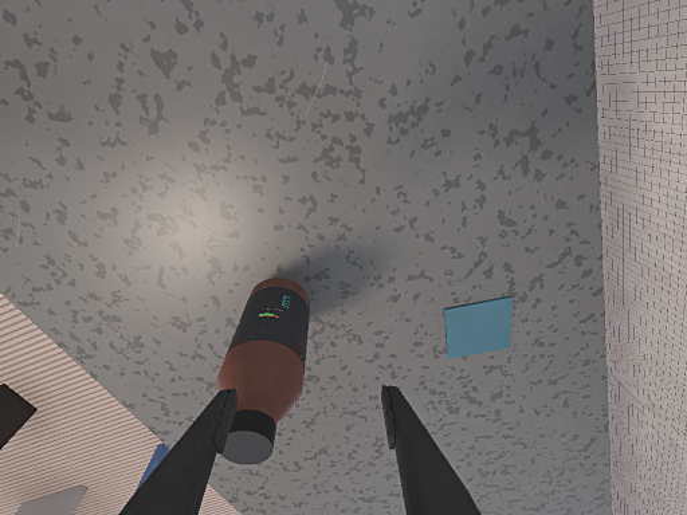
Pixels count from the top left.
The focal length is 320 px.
1. the depth at pixel (161, 148) (centimeters)?
23.4cm
2. whats closer to the camera the bottle at (265, 366) or the tile at (478, 326)
the bottle
3. If I drew a straight line from the bottle at (265, 366) to the tile at (478, 326), how long would it be (centimeters)?
21.6cm
4. Which has the lower depth value, pixel (47, 203) or pixel (32, 458)?
pixel (47, 203)
5. What's the depth to pixel (395, 221) (centimeters)?
26.7cm
